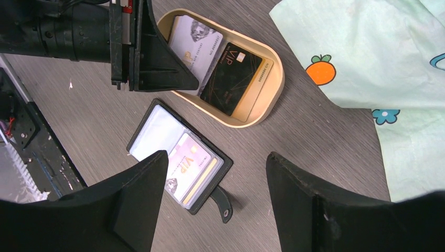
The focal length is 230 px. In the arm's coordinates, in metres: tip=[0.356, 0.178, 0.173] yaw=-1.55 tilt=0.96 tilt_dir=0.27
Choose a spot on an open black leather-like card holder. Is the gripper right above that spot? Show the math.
Open black leather-like card holder: pixel (178, 157)
Spot straight below the gripper: (258, 147)
Gap right in the picture ≈ -0.115 m
Gap up in the picture ≈ -0.015 m
Picture right, in the arm's axes = (cos(yaw), sin(yaw)) = (cos(-1.55), sin(-1.55)) = (0.021, -1.000)
Picture up, in the arm's axes = (-sin(yaw), cos(yaw)) = (1.000, 0.021)
Move = gap right × picture right + gap up × picture up = -0.115 × (0.021, -1.000) + (-0.015) × (1.000, 0.021) = (-0.017, 0.115) m
New position = tip + move = (0.356, 0.178) + (-0.017, 0.115) = (0.339, 0.293) m
Length of the move = √((-0.017)² + 0.115²) = 0.116 m
Lined up (within 0.02 m)? 0.116 ≥ 0.02, so no
